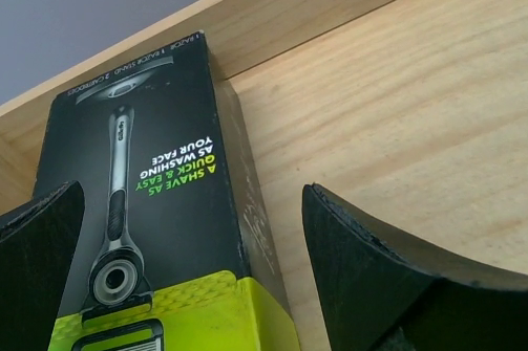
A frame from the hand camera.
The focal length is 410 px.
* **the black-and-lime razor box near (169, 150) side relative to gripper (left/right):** left
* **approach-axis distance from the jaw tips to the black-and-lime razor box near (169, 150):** 1.3 inches
